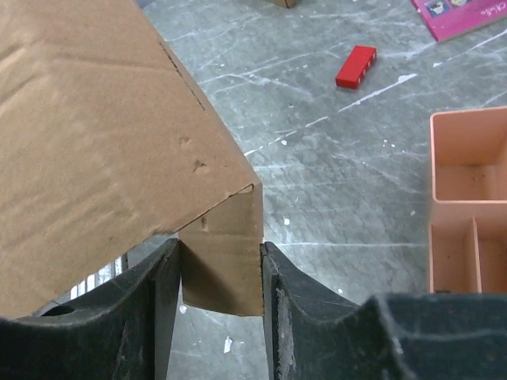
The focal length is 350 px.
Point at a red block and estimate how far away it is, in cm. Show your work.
Location: (362, 57)
Edge pixels: (343, 87), (369, 46)
Size in the image = sqrt((369 - 343)^2 + (87 - 46)^2) = 49 px
Real size ≈ 6.2 cm
Distance = focal length * real size / size in the image = 350 * 6.2 / 49 = 44.3 cm
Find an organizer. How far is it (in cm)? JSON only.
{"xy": [468, 139], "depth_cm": 30.6}
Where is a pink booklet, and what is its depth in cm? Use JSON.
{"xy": [447, 17], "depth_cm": 42.0}
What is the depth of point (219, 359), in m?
0.363
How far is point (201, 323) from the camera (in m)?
0.389
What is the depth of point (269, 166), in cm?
44.1
